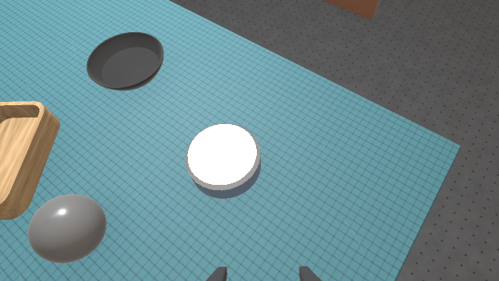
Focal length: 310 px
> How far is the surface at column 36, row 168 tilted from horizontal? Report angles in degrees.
90 degrees
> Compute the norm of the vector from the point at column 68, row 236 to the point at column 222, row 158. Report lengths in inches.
6.3 inches
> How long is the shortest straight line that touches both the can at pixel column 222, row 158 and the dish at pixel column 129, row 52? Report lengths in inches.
4.8 inches
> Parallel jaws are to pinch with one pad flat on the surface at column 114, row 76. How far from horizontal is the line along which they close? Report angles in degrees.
90 degrees
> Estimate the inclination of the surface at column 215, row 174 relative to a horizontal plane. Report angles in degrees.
0 degrees
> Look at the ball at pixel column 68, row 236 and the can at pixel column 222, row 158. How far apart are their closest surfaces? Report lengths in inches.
3.7 inches
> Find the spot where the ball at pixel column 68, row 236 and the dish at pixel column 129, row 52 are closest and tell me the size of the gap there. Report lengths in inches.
6.1 inches
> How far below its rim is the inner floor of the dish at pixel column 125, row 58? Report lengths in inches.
0.7 inches
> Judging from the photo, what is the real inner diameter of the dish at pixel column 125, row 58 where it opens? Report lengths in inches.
4.1 inches
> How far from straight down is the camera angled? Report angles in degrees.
31 degrees
